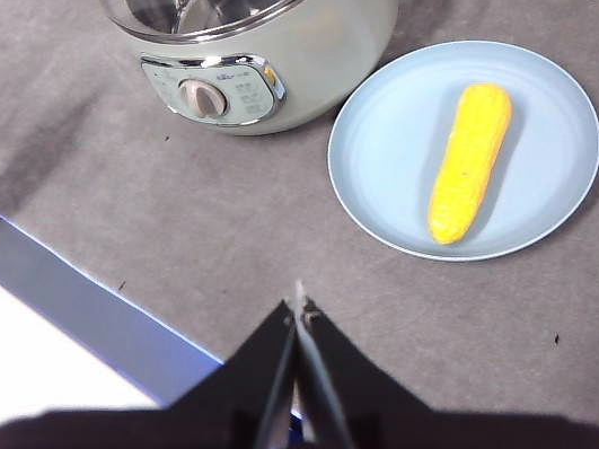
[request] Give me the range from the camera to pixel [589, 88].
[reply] Close to 40.6 centimeters.
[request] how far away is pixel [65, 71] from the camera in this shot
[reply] Around 61.1 centimeters.
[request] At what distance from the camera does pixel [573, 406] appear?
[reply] Approximately 31.8 centimeters.
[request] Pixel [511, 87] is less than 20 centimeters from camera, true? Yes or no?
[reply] No
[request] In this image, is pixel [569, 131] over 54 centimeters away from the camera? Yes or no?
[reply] No
